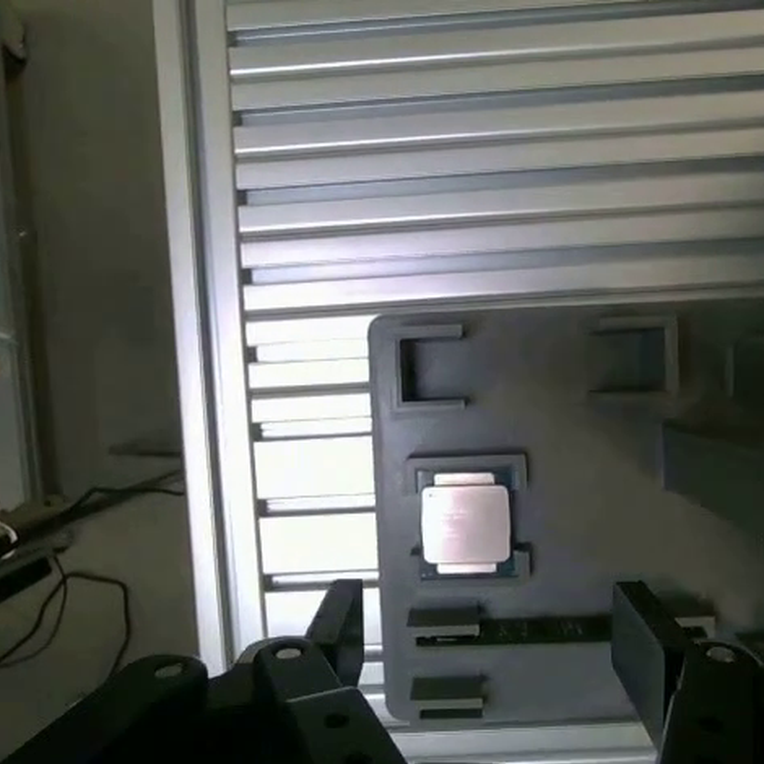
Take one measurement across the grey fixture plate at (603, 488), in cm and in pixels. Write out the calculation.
True size ~ 20.2 cm
Opposite edges: (587, 306), (603, 717)
Size in the image = sqrt((603 - 587)**2 + (717 - 306)**2) = 411 px
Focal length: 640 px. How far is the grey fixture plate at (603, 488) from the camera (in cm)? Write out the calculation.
Distance from the camera = focal length * true size / size in the image = 640 * 20.2 / 411 = 31.5 cm
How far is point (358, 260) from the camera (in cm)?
31.9
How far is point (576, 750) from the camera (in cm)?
32.2
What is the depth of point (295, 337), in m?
0.321
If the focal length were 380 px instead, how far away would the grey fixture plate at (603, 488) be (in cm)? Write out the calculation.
Distance from the camera = focal length * true size / size in the image = 380 * 20.2 / 411 = 18.7 cm
